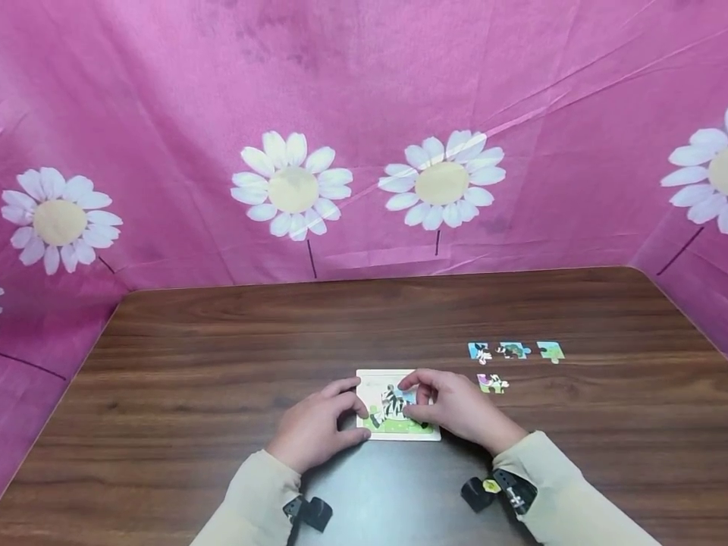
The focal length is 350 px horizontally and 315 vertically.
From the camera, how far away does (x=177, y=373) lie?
53.5 cm

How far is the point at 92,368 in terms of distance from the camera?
545mm

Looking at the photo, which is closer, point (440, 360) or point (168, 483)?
point (168, 483)

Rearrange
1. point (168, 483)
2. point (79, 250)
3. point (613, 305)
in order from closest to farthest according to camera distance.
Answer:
1. point (168, 483)
2. point (79, 250)
3. point (613, 305)

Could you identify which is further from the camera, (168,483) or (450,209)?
(450,209)

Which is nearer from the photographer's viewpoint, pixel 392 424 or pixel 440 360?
pixel 392 424

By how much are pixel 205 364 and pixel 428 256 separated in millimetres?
440

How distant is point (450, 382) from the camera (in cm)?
44.5

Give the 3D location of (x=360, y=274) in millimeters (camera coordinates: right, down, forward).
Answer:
(-8, 2, 675)

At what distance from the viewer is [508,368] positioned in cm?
54.3

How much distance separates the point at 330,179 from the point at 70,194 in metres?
0.40

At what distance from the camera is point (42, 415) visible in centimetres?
47.8

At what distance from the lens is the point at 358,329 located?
1.930 feet

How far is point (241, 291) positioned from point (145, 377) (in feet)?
0.77

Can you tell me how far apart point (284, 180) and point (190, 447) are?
438 mm

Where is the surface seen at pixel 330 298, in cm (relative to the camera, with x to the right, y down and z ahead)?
(-6.2, 5.2, 64.4)

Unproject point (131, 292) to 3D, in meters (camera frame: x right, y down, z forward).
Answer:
(-0.483, 0.046, 0.681)

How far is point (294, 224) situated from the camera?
0.56m

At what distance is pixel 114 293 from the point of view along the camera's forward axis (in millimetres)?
644

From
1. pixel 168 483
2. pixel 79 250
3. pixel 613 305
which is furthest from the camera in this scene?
pixel 613 305

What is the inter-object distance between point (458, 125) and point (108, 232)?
0.59m

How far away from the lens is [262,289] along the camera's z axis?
2.253 ft

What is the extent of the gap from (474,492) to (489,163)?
18.52 inches
